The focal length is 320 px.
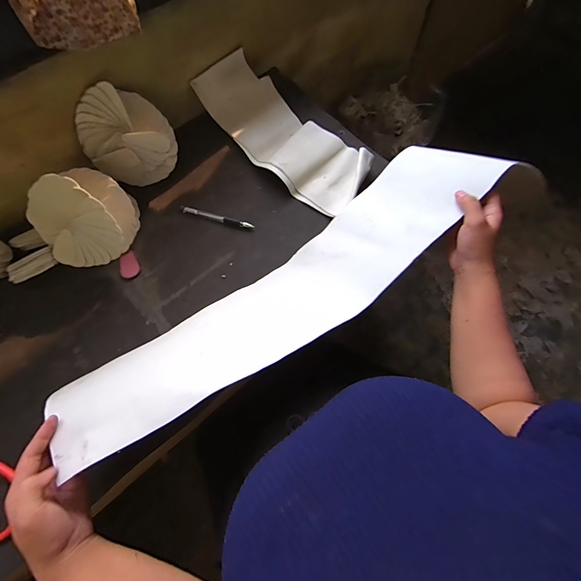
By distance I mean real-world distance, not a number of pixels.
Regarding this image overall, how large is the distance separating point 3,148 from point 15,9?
0.588ft

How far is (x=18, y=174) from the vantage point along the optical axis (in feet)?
1.637

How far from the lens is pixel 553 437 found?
22.6 centimetres

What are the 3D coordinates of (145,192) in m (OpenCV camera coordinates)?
(-0.259, -0.176, 0.576)

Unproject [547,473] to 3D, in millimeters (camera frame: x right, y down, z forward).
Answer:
(165, 117, 206)

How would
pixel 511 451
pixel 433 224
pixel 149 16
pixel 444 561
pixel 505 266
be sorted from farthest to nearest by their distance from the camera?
pixel 505 266
pixel 149 16
pixel 433 224
pixel 511 451
pixel 444 561

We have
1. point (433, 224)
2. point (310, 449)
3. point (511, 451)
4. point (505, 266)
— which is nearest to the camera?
point (511, 451)

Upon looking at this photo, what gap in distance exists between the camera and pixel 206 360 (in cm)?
39.8

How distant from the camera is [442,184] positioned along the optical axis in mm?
461

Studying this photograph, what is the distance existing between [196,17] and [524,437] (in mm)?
700

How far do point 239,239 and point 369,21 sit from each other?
26.81 inches

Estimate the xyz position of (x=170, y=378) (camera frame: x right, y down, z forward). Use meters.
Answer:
(-0.144, 0.105, 0.386)

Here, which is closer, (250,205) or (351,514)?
(351,514)

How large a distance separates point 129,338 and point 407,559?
42.7 centimetres

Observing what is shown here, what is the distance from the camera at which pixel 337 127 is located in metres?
0.633

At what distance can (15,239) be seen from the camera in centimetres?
51.8

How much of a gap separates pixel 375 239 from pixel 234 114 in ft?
1.228

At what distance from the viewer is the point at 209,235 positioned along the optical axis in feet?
1.766

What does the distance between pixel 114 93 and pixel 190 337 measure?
1.269ft

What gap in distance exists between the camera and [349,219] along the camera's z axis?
0.494m

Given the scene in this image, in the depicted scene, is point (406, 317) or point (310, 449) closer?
point (310, 449)

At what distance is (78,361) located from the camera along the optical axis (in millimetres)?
465
